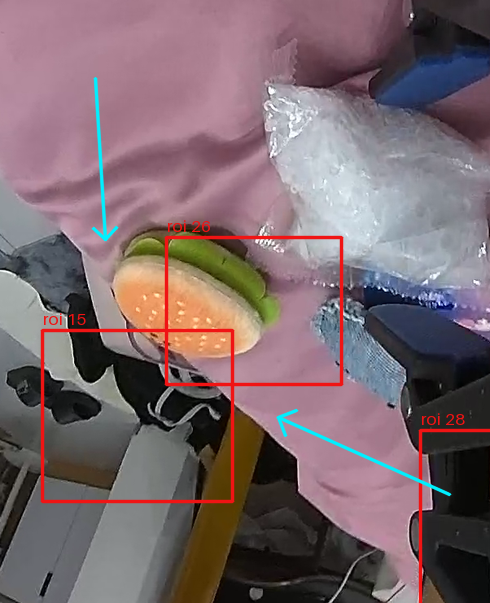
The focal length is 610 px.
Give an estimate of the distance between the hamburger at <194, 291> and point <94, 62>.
3.3 inches

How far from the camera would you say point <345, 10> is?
5.1 inches

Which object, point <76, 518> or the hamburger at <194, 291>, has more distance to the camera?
point <76, 518>

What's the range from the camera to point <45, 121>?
7.6 inches

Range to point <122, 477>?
68.8 inches

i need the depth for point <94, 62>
6.5 inches

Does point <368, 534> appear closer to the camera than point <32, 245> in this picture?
yes

